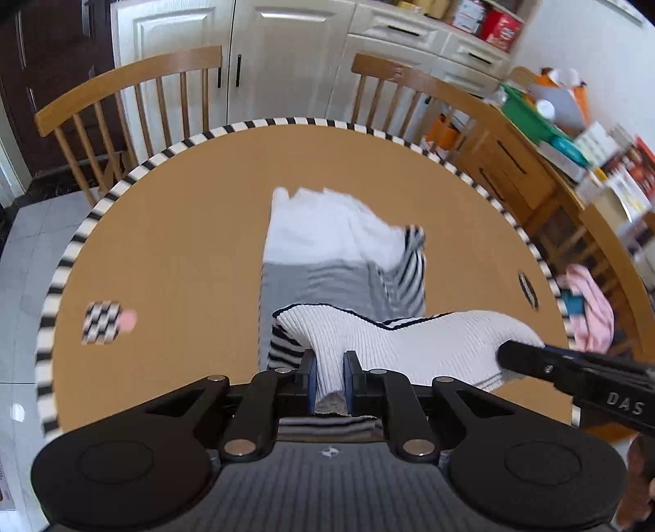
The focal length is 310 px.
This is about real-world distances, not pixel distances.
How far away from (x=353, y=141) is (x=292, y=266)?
0.371 metres

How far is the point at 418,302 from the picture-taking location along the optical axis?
43.5 cm

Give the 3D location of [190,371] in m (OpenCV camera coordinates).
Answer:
(-0.170, 0.108, 0.321)

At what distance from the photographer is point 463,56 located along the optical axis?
100.7cm

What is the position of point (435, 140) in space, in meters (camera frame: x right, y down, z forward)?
(0.431, -0.598, 1.163)

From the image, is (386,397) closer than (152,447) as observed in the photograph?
No

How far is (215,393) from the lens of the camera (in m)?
0.083

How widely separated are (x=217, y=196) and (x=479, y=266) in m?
0.476

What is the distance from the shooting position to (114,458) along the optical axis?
46 millimetres

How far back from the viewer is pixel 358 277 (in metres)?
0.439

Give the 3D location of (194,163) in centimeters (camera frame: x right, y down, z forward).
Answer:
(-26.0, -21.7, 49.4)

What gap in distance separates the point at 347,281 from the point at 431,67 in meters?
1.171

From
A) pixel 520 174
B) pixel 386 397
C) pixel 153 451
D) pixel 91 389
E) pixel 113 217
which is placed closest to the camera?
pixel 153 451

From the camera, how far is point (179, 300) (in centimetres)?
36.1

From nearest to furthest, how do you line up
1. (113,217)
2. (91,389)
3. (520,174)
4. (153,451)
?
1. (153,451)
2. (91,389)
3. (113,217)
4. (520,174)

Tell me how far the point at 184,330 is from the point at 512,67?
5.611 ft

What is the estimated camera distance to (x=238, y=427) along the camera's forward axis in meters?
0.065

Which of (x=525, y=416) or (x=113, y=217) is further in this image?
(x=113, y=217)

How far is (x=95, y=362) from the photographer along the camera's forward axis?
288 millimetres

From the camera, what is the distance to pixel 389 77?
754 mm

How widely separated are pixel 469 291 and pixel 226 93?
107.2 cm

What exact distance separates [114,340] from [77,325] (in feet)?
0.223

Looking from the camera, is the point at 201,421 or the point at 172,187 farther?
the point at 172,187
